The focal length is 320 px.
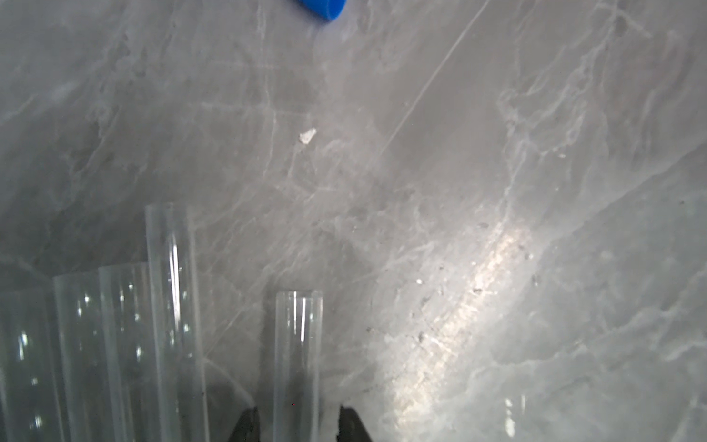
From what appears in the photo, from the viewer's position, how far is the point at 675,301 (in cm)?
12.0

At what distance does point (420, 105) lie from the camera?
0.117 metres

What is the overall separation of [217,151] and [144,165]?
27 millimetres

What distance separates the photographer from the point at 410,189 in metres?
0.114

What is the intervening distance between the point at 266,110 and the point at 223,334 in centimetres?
7.5

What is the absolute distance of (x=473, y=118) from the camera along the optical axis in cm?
11.8

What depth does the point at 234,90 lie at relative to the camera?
111 mm

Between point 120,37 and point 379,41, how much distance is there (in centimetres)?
9.3

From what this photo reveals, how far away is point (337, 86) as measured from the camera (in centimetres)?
11.5

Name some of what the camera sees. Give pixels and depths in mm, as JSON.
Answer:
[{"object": "test tube", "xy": [296, 353], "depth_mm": 107}]

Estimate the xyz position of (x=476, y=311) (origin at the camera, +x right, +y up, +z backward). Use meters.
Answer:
(0.041, -0.029, -0.114)

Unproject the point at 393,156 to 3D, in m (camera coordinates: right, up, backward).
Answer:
(0.013, 0.020, -0.115)

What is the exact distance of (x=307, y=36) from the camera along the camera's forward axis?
11.5 centimetres

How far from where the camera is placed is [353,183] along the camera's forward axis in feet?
0.370

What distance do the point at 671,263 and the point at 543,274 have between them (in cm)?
4.1
